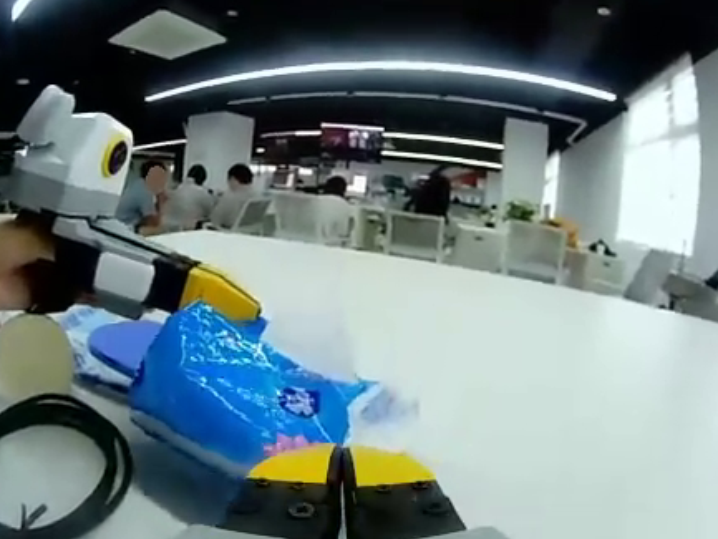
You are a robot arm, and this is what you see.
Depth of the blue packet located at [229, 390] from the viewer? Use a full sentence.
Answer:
The camera is separated from the blue packet located at [229, 390] by 13 centimetres.
